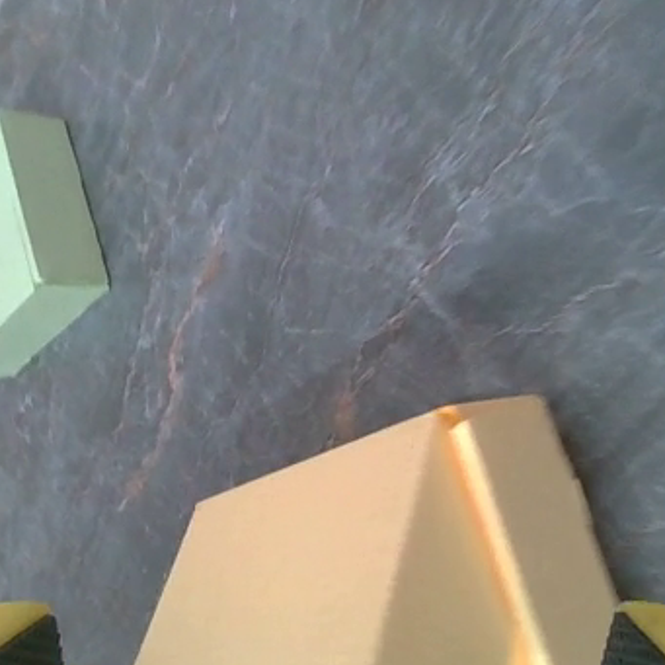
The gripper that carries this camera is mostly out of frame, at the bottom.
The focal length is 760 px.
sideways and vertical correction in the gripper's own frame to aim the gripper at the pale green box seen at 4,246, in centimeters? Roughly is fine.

Left 17 cm, then down 6 cm

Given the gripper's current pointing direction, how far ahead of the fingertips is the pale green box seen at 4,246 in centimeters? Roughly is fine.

32 cm

